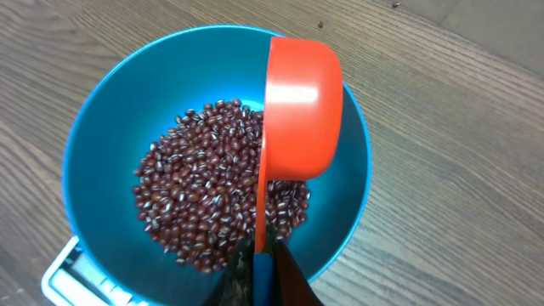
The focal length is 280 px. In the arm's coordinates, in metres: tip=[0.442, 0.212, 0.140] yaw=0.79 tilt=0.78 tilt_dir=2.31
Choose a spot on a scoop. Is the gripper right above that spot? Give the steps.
Scoop: at (303, 94)
Going straight down, the gripper lands at: (261, 253)
Gap right in the picture ~ 0.012 m
Gap up in the picture ~ 0.052 m
Picture right, in the arm's axes = (cos(yaw), sin(yaw)) = (cos(0.79), sin(0.79)) = (0.704, 0.710)
Picture up, in the arm's axes = (-sin(yaw), cos(yaw)) = (-0.710, 0.704)
Move = gap right * picture right + gap up * picture up = 0.012 * (0.704, 0.710) + 0.052 * (-0.710, 0.704) = (-0.028, 0.045) m
New position = tip + move = (0.442, 0.212) + (-0.028, 0.045) = (0.414, 0.257) m
Distance to move = sqrt((-0.028)**2 + 0.045**2) = 0.053 m
Lined up (within 0.02 m)? 0.053 >= 0.02, so no
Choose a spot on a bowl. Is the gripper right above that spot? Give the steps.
Bowl: at (201, 66)
Going straight down, the gripper lands at: (261, 253)
Gap right in the picture ~ -0.047 m
Gap up in the picture ~ 0.125 m
Picture right, in the arm's axes = (cos(yaw), sin(yaw)) = (cos(0.79), sin(0.79)) = (0.704, 0.710)
Picture up, in the arm's axes = (-sin(yaw), cos(yaw)) = (-0.710, 0.704)
Move = gap right * picture right + gap up * picture up = -0.047 * (0.704, 0.710) + 0.125 * (-0.710, 0.704) = (-0.122, 0.055) m
New position = tip + move = (0.442, 0.212) + (-0.122, 0.055) = (0.320, 0.267) m
Distance to move = sqrt((-0.122)**2 + 0.055**2) = 0.134 m
Lined up (within 0.02 m)? 0.134 >= 0.02, so no
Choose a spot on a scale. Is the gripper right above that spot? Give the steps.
Scale: at (76, 286)
Going straight down, the gripper lands at: (261, 253)
Gap right in the picture ~ -0.137 m
Gap up in the picture ~ -0.024 m
Picture right, in the arm's axes = (cos(yaw), sin(yaw)) = (cos(0.79), sin(0.79)) = (0.704, 0.710)
Picture up, in the arm's axes = (-sin(yaw), cos(yaw)) = (-0.710, 0.704)
Move = gap right * picture right + gap up * picture up = -0.137 * (0.704, 0.710) + (-0.024) * (-0.710, 0.704) = (-0.079, -0.114) m
New position = tip + move = (0.442, 0.212) + (-0.079, -0.114) = (0.363, 0.098) m
Distance to move = sqrt((-0.079)**2 + (-0.114)**2) = 0.139 m
Lined up (within 0.02 m)? 0.139 >= 0.02, so no
